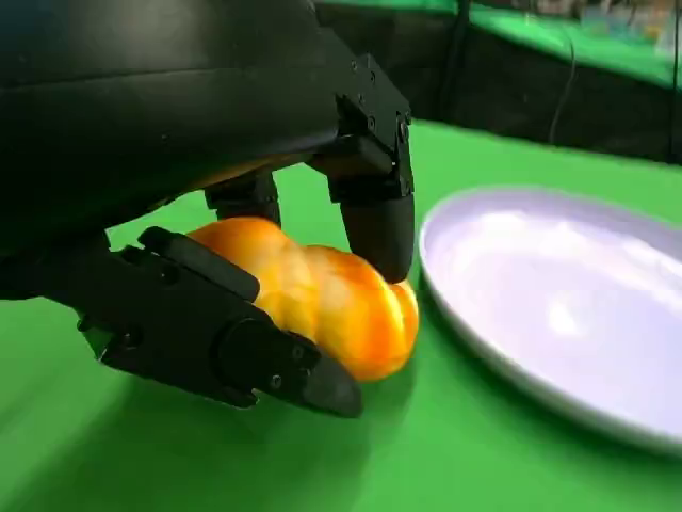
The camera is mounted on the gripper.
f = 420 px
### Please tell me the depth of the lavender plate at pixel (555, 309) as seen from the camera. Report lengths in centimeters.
~22.1 centimeters

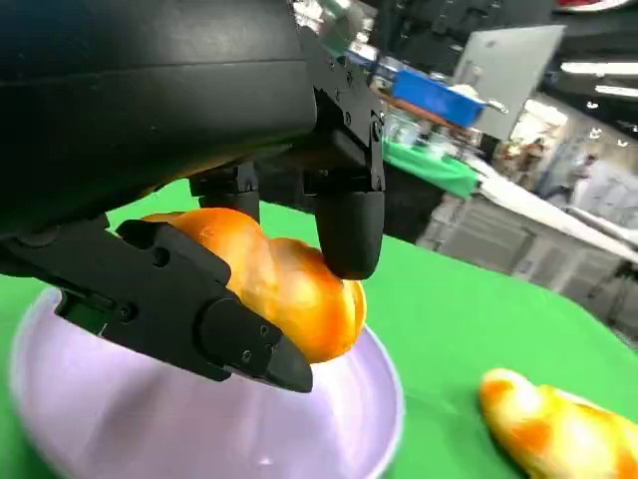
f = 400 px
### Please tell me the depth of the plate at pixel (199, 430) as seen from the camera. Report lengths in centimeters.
~18.6 centimeters

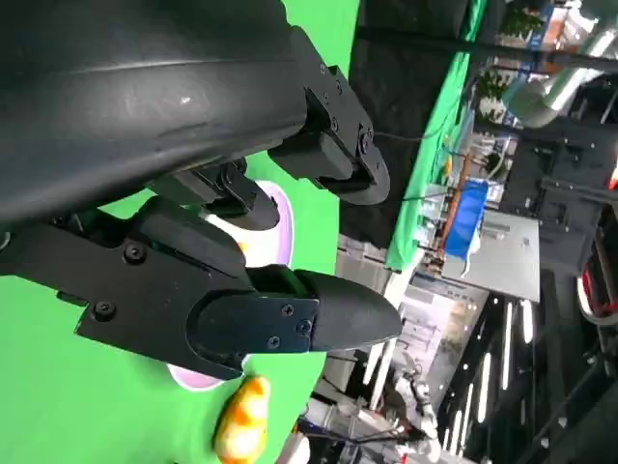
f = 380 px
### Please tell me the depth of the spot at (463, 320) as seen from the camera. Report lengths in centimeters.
~547.2 centimeters

